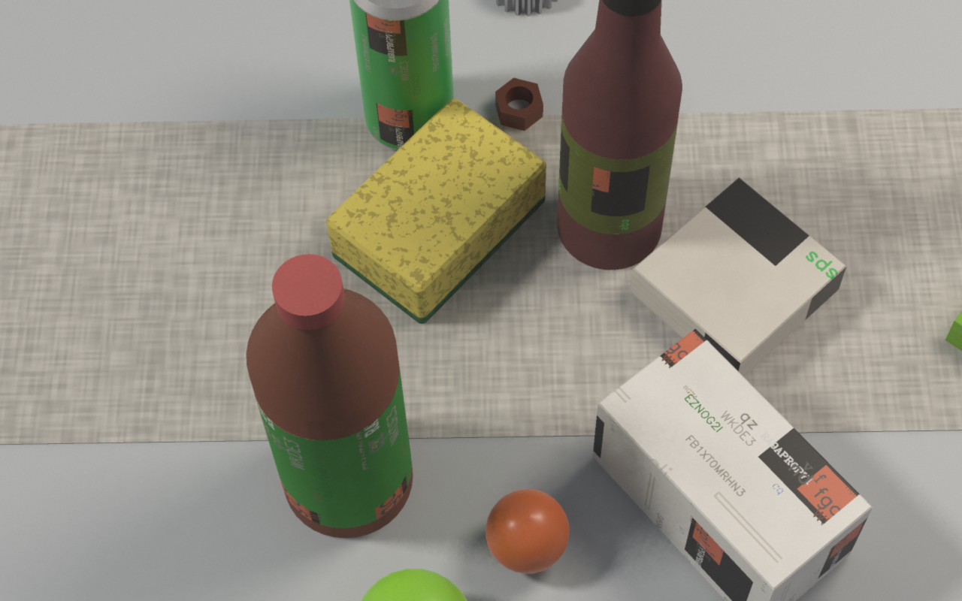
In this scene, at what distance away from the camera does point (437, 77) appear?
0.98 meters

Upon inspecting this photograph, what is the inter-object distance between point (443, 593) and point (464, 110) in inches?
11.36

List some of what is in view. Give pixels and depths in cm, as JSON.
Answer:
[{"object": "nut", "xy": [518, 93], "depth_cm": 105.2}, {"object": "ball", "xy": [527, 531], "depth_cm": 88.6}]

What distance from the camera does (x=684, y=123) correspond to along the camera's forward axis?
3.438 ft

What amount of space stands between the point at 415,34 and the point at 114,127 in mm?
218

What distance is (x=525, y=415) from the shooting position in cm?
96.1

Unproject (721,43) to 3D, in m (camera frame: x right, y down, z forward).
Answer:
(0.145, -0.155, 1.076)

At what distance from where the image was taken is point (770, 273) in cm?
96.7

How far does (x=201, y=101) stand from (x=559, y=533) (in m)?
0.36

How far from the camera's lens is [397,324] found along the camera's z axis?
988mm

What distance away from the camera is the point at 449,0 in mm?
1094

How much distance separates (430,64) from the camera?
97.0 centimetres

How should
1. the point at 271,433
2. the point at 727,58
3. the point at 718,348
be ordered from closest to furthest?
the point at 271,433
the point at 718,348
the point at 727,58

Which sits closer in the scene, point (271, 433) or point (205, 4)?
point (271, 433)

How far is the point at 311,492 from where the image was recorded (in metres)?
0.88

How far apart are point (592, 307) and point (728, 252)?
8.1cm

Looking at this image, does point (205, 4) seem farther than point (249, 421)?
Yes

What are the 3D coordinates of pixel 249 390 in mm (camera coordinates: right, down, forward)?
(-127, 49, 970)
